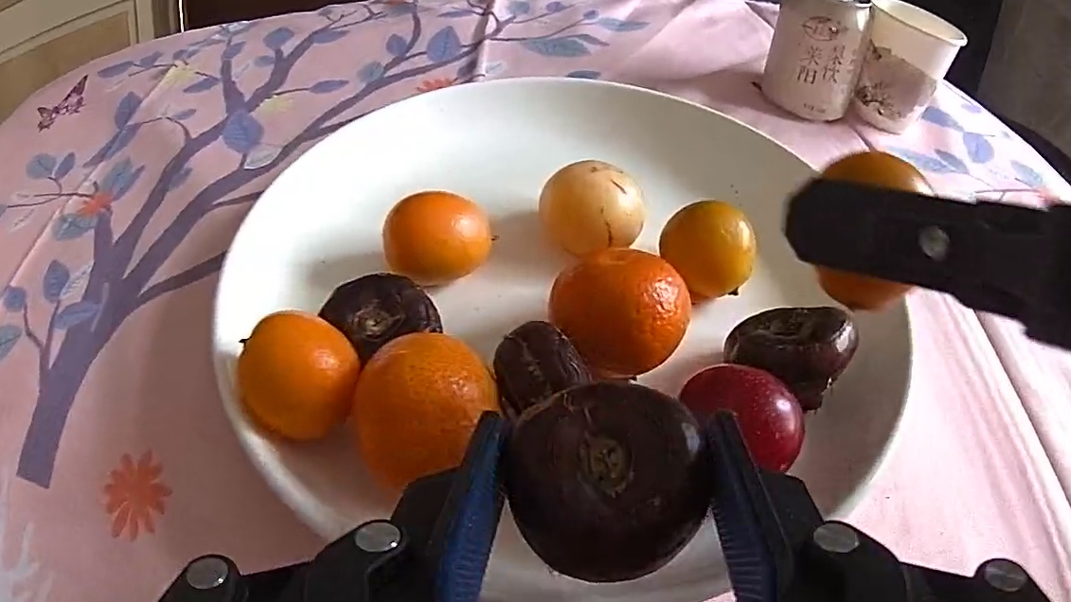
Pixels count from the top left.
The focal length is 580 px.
Compared with the spot now at the image centre, does the small red fruit at (773, 429) slip out of the picture later or earlier when the camera turns right?
Options: later | earlier
later
Turned a quarter turn clockwise, would the dark passion fruit at (610, 471) sit above the small red fruit at (773, 429) in the picture?
Options: yes | no
yes
If the camera moved only as far as the small red fruit at (773, 429) is away, would it still fall short of the dark passion fruit at (610, 471)?
Options: yes | no
no
